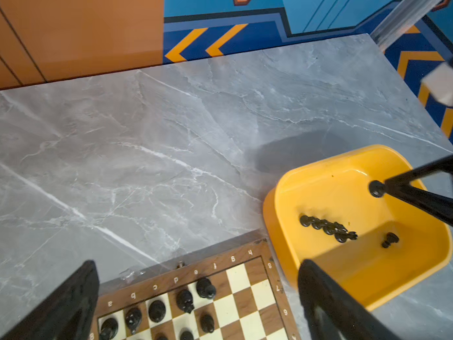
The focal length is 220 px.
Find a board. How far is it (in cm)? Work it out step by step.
Pixel: (249, 310)
Edge pixels: (110, 293), (284, 293)
Size in pixels = 284 - 110 = 174 px
Actual size ≈ 21.4 cm
Depth = focal length · actual size / size in pixels = 220 · 21.4 / 174 = 27.1 cm
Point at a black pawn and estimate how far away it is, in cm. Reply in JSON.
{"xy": [205, 289], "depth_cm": 25.6}
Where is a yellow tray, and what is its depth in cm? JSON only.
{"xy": [323, 190], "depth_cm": 36.4}
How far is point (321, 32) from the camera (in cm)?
51.7
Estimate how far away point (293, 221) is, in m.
0.335
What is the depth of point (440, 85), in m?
0.189
